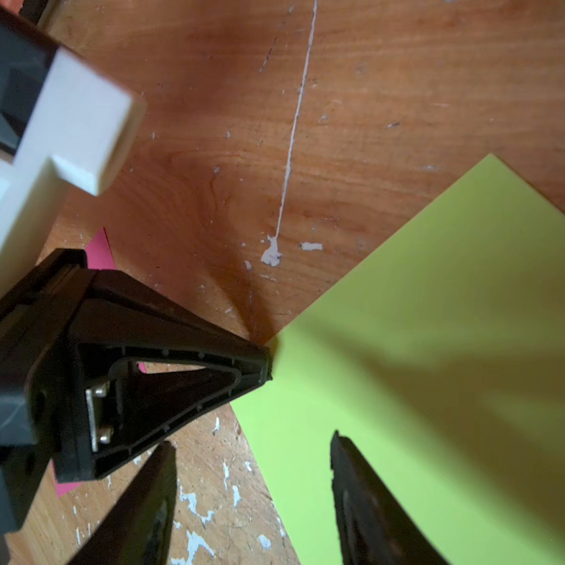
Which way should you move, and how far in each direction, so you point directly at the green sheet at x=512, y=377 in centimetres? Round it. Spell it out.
right: eight centimetres, up: two centimetres
